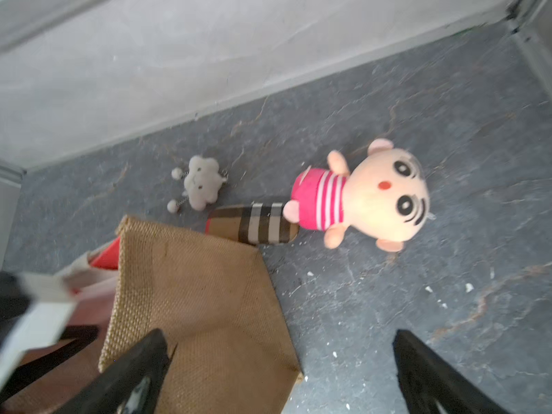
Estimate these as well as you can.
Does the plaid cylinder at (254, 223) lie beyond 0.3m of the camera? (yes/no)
yes
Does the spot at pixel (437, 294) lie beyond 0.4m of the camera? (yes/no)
no
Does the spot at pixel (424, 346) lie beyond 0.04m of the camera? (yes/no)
yes
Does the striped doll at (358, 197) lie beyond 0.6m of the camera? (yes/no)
no
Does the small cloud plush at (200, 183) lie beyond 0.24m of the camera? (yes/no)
yes
